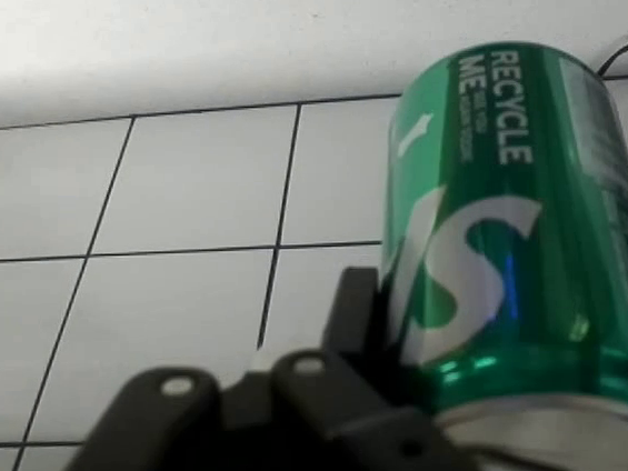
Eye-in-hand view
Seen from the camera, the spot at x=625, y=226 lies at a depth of 14.6cm.
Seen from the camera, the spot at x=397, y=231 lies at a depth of 16.2cm.
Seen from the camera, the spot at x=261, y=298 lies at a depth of 77.7cm.
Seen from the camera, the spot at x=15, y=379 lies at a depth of 78.3cm.
